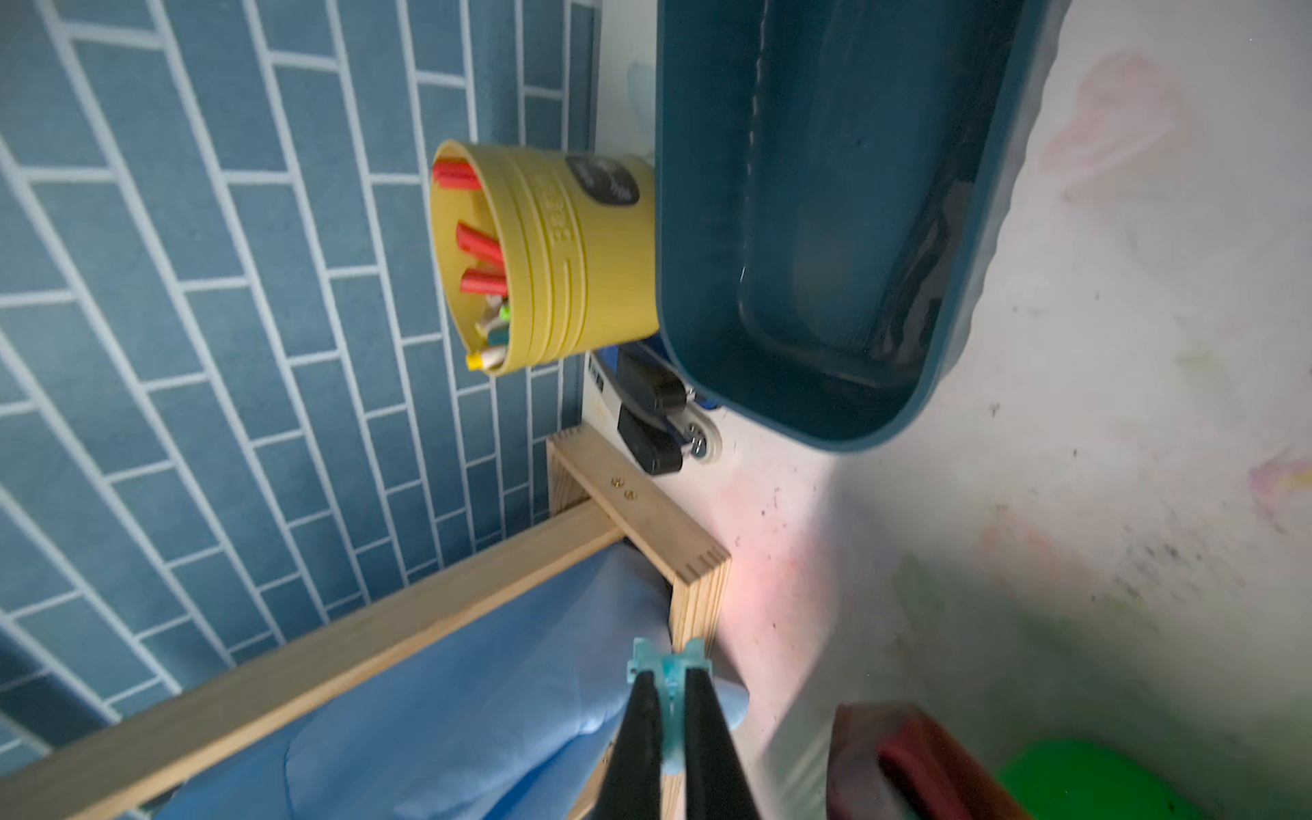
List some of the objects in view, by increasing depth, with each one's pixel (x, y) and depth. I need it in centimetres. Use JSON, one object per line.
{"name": "dark red cloth", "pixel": [894, 761], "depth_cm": 15.4}
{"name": "yellow bucket", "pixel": [575, 234], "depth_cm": 24.0}
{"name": "teal plastic bin", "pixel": [836, 178], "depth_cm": 24.2}
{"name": "red marker", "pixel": [448, 174], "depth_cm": 25.2}
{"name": "red marker", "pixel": [484, 247], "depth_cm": 27.6}
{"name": "red marker", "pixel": [473, 281], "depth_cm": 29.1}
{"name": "blue cloth", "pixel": [509, 715], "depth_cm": 31.0}

